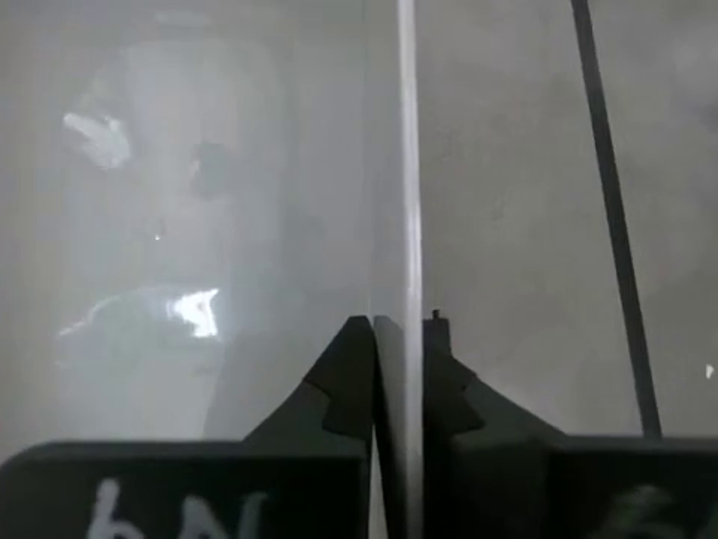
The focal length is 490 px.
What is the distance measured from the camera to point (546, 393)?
4.069 feet

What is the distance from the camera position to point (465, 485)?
0.054 meters

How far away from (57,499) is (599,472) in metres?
0.039

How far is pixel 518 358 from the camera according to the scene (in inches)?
48.32

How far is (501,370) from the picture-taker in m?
1.203

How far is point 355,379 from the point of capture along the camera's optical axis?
0.077 metres

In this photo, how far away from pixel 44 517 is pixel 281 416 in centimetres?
3.3

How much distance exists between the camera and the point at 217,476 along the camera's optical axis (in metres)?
0.033

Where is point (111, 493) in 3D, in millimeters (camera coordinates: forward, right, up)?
(33, -18, -16)

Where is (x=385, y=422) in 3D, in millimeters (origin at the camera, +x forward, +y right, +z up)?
(86, 4, -27)

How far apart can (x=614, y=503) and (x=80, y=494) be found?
38mm

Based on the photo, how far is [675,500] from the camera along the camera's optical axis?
0.036 m

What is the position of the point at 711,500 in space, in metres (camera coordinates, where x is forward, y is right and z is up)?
(0.037, 0.025, -0.017)

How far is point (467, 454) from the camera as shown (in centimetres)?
5.6

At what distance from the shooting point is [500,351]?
1212mm
